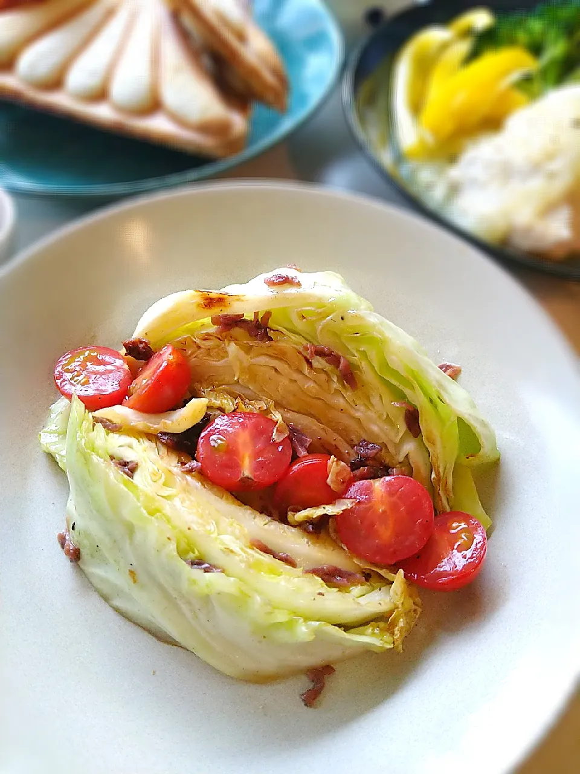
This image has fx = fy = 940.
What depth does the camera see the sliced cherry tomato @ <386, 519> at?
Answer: 281 mm
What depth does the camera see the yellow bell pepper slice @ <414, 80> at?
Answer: 460 mm
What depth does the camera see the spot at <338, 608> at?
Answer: 270 mm
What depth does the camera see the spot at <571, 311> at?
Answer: 391 mm
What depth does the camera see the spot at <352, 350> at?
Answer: 307 mm
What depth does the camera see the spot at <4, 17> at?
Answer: 437 mm
